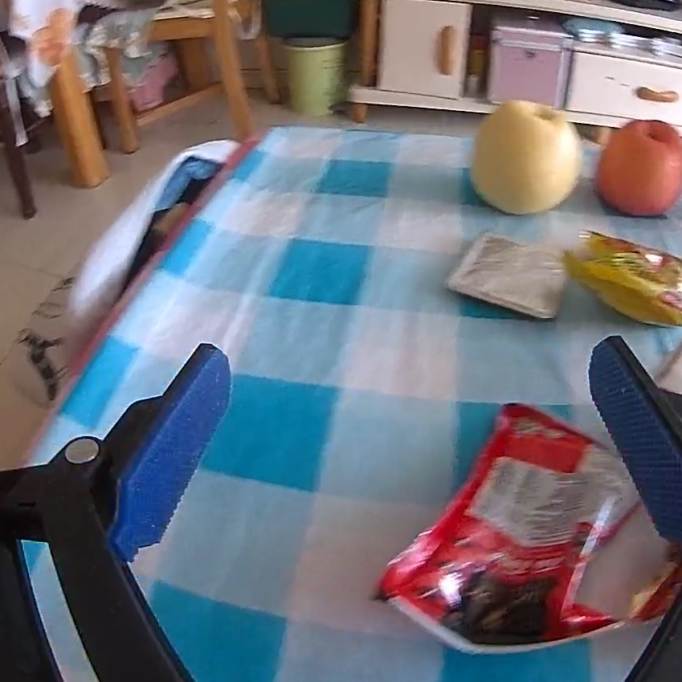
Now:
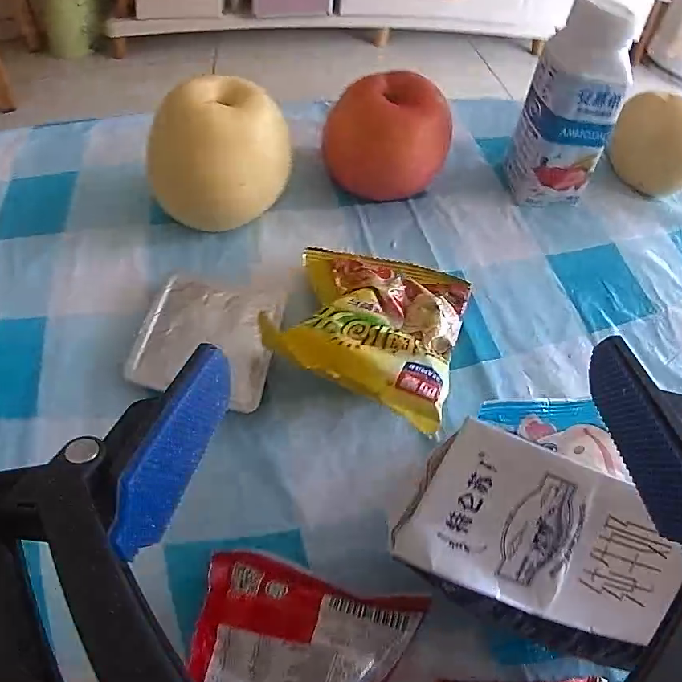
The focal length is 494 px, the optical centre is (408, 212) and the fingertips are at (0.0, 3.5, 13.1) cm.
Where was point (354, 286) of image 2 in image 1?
[624, 250]
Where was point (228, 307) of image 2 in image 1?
[530, 256]
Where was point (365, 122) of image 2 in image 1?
[632, 152]
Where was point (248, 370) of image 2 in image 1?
[545, 293]
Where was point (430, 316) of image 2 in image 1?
[676, 277]
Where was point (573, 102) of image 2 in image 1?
out of view
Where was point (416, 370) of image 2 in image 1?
[670, 295]
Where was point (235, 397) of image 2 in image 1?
[534, 307]
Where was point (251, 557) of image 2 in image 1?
[533, 413]
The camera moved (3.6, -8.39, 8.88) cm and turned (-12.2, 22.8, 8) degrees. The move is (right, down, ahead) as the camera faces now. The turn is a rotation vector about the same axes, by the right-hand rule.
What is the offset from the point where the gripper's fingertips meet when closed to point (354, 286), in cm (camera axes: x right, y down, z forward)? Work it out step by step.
In image 1: (624, 250)
Lens distortion: large, but it has little effect on this depth
With the camera's turn undone = (624, 250) rotated by (12.2, -22.8, -8) degrees = (412, 129)
Parallax in y = 129 - 286 = -157 px
Pixels from centre = 129 - 212 = -83 px
Depth = (focal length · move down - pixels from centre · move ahead) / parallax = (494 · (-8.39) - (-83) · 8.88) / (-157) = (-4144.66 - (-737.04)) / (-157) = -3407.62 / (-157) = 21.7 cm
Right of the camera = (x - centre x) · depth / focal length = (354 - 408) · 21.7 / 494 = -2.4 cm
Down from the camera = (y - centre y) · depth / focal length = (286 - 212) · 21.7 / 494 = 3.3 cm
Offset = (right, down, depth) - fingertips = (-2.4, 3.3, 21.7) - (0.0, 3.5, 13.1) = (-2.4, -0.2, 8.6) cm
Would closing now pinch that exact spot? no
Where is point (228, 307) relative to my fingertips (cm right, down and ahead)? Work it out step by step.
In image 1: (530, 256)
Lens distortion: small
With the camera's turn undone = (530, 256) rotated by (12.2, -22.8, -8) degrees = (328, 146)
Parallax in y = 146 - 307 = -161 px
Pixels from centre = 146 - 212 = -66 px
Depth = (focal length · move down - pixels from centre · move ahead) / parallax = (494 · (-8.39) - (-66) · 8.88) / (-161) = (-4144.66 - (-586.08)) / (-161) = -3558.58 / (-161) = 22.1 cm
Right of the camera ≈ -8.5 cm
Down from the camera ≈ 4.5 cm
Offset = (right, down, depth) - fingertips = (-8.5, 4.5, 22.1) - (0.0, 3.5, 13.1) = (-8.5, 1.0, 9.0) cm
Would closing now pinch that exact spot? no
